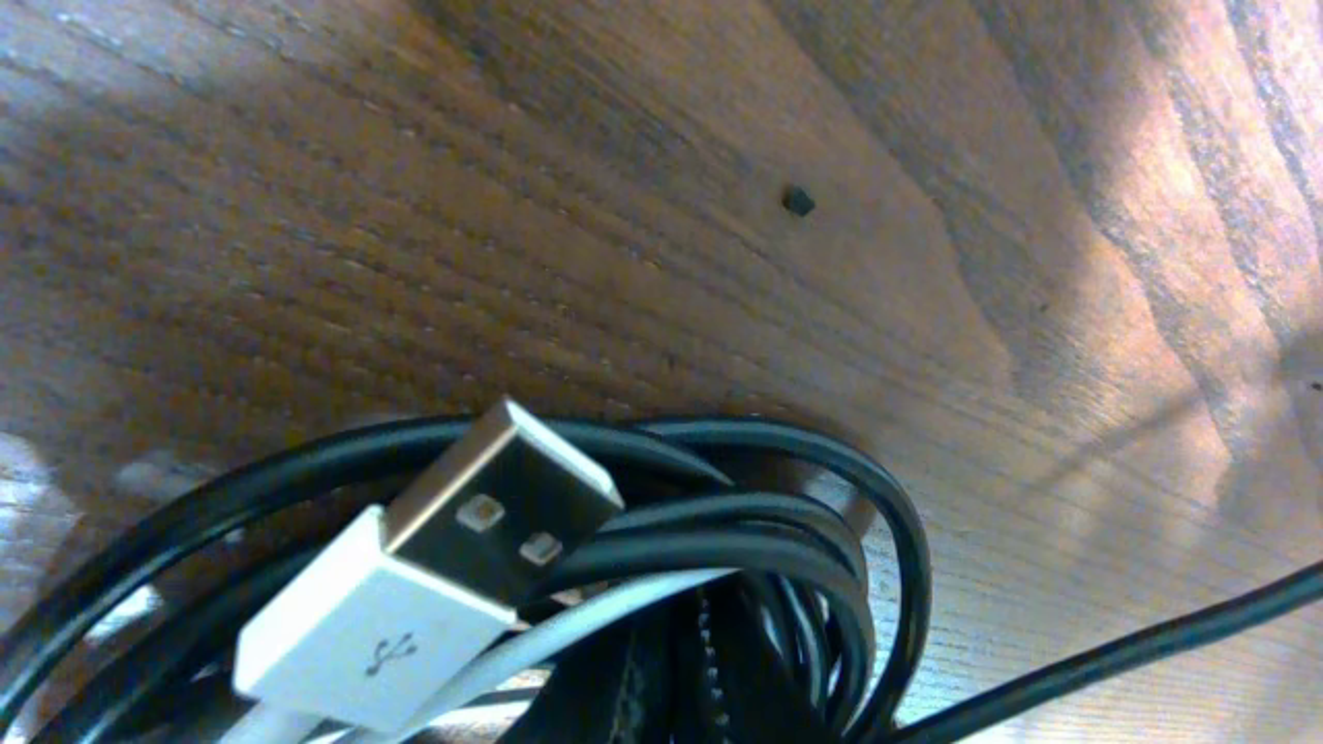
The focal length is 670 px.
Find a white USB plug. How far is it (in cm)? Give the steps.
Location: (416, 585)
Edge pixels: (285, 708), (570, 447)
Span in pixels = √((570 - 285)² + (708 - 447)²) = 386 px
True span ≈ 3.4 cm
Depth = focal length · true span / span in pixels = 670 · 3.4 / 386 = 5.9 cm
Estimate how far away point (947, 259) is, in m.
0.082
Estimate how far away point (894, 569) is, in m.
0.113
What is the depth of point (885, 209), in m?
0.075
